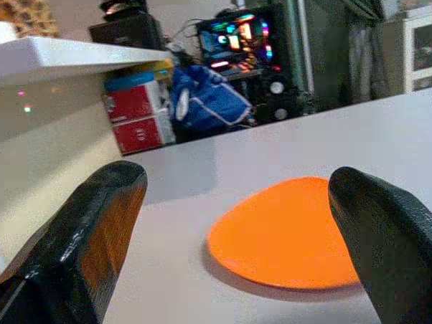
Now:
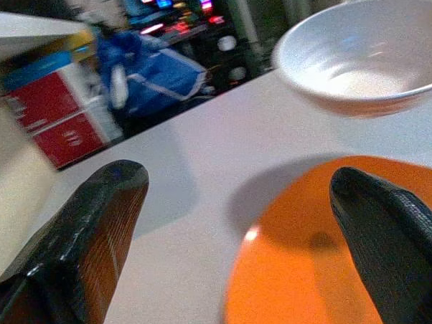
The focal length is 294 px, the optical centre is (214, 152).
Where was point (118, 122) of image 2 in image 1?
[174, 130]
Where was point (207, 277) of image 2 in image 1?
[204, 223]
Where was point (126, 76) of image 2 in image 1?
[189, 98]
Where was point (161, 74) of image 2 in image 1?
[216, 101]
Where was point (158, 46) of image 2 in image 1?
[221, 79]
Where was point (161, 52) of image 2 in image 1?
[220, 85]
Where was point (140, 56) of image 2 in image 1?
[203, 85]
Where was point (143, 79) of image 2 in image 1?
[201, 103]
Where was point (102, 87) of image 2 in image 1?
[170, 102]
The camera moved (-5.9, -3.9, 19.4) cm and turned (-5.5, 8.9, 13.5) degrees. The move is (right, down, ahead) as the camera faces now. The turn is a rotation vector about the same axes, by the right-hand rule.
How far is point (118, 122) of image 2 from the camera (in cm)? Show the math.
Same point in image 1: (174, 130)
Lens distortion: small
Without the rotation = (174, 130) rotated by (5.5, -8.9, -13.5) degrees = (118, 116)
Shift in y = 116 − 122 = -6 px, too small to triangulate
Depth by eye ≈ 81.7 cm
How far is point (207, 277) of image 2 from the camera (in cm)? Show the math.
Same point in image 1: (204, 223)
Lens distortion: small
Without the rotation = (204, 223) rotated by (5.5, -8.9, -13.5) degrees = (172, 200)
Shift in y = 200 − 277 = -77 px
Pixels from centre = 200 − 152 = 48 px
Depth = (focal length × move down − pixels from centre × move ahead) ÷ shift = (294 × (-3.9) − 48 × 19.4) ÷ (-77) = (-1146.6 − 931.2) ÷ (-77) = -2077.8 ÷ (-77) = 27.0 cm
